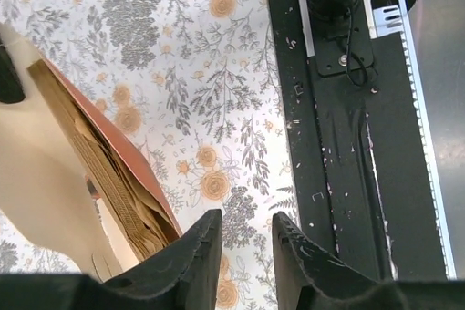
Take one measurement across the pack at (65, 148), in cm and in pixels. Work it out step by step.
True size ≈ 7.1 cm
Opposite edges: (3, 213), (102, 111)
Size in the image = √((102 - 3)² + (213 - 111)²) = 142 px
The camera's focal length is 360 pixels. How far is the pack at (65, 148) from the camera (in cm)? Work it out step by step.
Distance = focal length · true size / size in the image = 360 · 7.1 / 142 = 18.0 cm
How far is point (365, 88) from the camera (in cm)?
44.6
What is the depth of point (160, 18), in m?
0.534
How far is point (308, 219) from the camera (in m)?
0.461
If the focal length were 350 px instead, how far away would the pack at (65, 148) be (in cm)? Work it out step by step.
Distance = focal length · true size / size in the image = 350 · 7.1 / 142 = 17.5 cm
